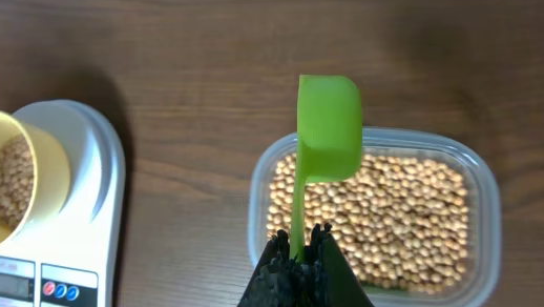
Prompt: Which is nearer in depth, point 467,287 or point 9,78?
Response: Point 467,287

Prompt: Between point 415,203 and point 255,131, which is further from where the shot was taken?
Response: Point 255,131

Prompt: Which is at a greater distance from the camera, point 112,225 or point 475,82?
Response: Point 112,225

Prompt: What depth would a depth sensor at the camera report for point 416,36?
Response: Approximately 291 millimeters

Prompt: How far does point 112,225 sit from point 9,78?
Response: Approximately 234 millimeters

